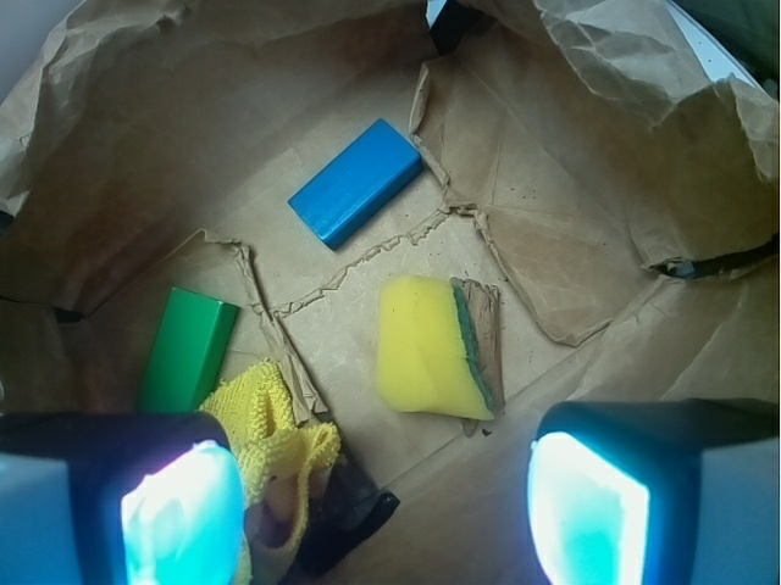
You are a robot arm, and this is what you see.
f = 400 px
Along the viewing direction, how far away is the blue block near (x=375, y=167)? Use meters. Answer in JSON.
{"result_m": 0.187}

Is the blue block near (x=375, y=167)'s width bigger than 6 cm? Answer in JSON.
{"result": false}

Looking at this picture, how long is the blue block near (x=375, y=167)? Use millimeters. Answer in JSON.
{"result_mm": 61}

